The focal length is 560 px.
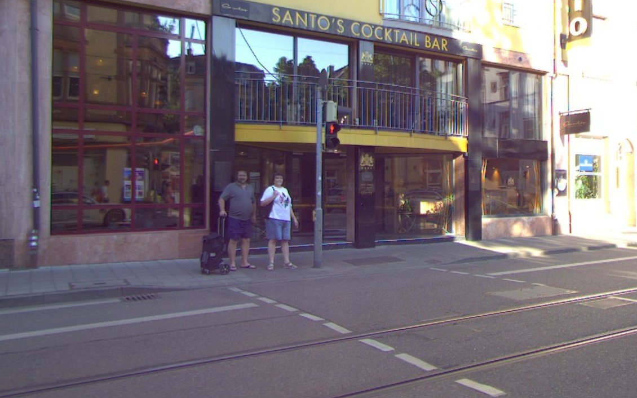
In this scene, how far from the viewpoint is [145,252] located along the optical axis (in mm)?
11541

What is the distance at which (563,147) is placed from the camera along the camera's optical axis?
16856mm

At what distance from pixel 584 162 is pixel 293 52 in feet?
36.0

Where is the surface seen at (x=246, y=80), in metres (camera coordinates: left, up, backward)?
(1.52, 2.47, -12.21)

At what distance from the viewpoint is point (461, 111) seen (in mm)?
15006

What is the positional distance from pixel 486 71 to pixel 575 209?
5.50m

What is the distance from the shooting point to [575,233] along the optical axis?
52.0 ft

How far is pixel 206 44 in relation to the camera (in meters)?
11.9

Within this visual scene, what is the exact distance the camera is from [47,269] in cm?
1024

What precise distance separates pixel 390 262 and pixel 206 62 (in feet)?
18.3

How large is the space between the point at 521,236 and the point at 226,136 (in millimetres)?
8482

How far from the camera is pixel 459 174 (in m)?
15.1

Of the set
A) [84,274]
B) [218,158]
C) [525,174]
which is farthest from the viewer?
[525,174]

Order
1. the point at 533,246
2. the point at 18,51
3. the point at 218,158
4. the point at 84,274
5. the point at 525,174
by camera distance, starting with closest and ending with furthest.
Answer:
the point at 84,274 < the point at 18,51 < the point at 218,158 < the point at 533,246 < the point at 525,174

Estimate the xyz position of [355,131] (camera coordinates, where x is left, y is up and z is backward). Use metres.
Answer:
(-0.88, 1.50, -12.85)

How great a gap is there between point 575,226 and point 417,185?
5.86m

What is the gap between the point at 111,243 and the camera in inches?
444

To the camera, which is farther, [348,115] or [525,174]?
[525,174]

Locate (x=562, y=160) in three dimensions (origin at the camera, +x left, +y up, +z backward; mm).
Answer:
(-7782, 1152, -16831)

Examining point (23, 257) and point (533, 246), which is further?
point (533, 246)

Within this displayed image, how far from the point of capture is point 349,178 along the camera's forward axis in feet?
44.4

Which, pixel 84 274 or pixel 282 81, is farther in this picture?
pixel 282 81

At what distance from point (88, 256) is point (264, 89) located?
4.79 m
